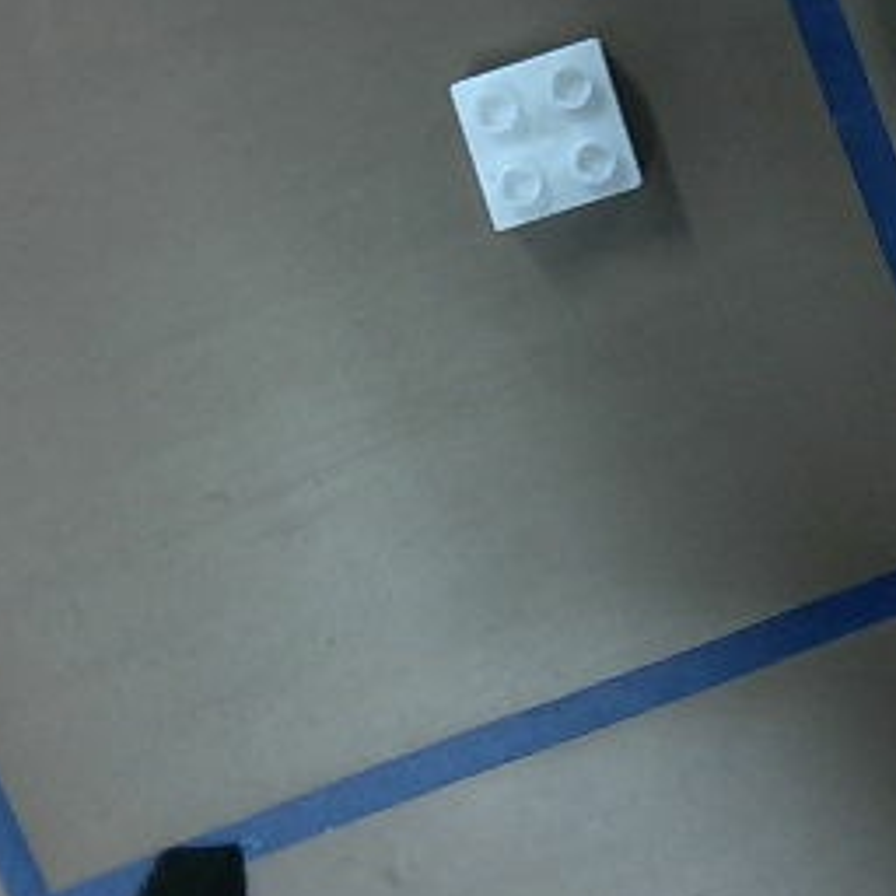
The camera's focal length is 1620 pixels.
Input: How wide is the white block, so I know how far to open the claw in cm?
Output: Approximately 3.2 centimeters
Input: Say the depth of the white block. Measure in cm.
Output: Approximately 34.1 centimeters
